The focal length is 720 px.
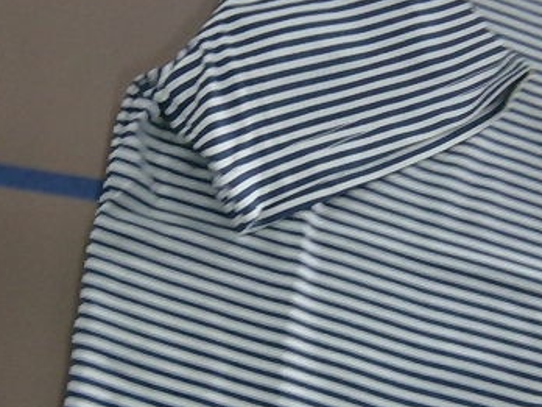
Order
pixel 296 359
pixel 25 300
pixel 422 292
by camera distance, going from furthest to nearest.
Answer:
pixel 422 292
pixel 296 359
pixel 25 300

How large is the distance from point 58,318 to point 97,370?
0.94 inches

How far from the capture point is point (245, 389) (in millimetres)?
275

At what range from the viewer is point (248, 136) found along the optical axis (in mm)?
291

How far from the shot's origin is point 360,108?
0.314 m

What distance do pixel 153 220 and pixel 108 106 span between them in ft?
0.158

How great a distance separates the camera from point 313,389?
11.13 inches

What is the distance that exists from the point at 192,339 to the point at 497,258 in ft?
0.461

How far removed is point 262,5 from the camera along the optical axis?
1.013 ft

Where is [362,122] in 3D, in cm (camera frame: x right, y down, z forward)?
(3.8, -3.4, 31.2)

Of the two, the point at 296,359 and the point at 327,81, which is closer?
the point at 296,359

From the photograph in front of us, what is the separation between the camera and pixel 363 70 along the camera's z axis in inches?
12.53

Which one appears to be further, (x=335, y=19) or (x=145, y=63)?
(x=335, y=19)

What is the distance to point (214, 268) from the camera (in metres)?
0.281

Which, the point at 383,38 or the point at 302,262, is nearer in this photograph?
the point at 302,262

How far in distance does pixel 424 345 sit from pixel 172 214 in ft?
0.386

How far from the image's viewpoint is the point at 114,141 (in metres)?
0.279

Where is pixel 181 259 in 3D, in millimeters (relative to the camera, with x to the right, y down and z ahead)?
(-35, 22, 278)

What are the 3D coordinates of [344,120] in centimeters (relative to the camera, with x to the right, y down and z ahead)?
(3.1, -3.4, 30.9)

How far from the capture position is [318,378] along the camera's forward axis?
0.284 m

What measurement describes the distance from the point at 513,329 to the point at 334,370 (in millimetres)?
84

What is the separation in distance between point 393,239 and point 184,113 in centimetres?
10.2

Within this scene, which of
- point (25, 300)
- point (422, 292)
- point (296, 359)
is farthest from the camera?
point (422, 292)
